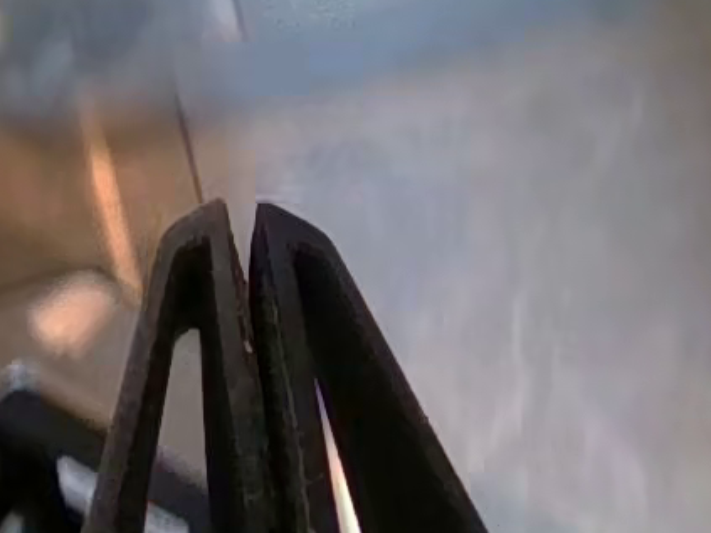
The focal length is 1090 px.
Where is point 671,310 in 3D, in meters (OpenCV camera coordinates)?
(0.295, 0.042, 1.105)

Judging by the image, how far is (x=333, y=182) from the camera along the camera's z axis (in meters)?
1.11

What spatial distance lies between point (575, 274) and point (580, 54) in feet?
0.71

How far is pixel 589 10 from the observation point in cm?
112.1

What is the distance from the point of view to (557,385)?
110.0 centimetres

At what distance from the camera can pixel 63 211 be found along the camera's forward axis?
1119 millimetres

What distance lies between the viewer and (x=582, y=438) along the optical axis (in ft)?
3.60

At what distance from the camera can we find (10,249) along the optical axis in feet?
3.68

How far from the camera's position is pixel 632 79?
3.672 ft

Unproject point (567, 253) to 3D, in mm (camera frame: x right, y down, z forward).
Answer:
(200, -14, 1110)

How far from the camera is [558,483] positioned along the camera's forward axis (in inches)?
43.03

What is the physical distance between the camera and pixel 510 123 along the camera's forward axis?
1118 millimetres

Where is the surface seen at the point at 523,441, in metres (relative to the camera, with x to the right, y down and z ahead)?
(0.157, 0.170, 1.096)
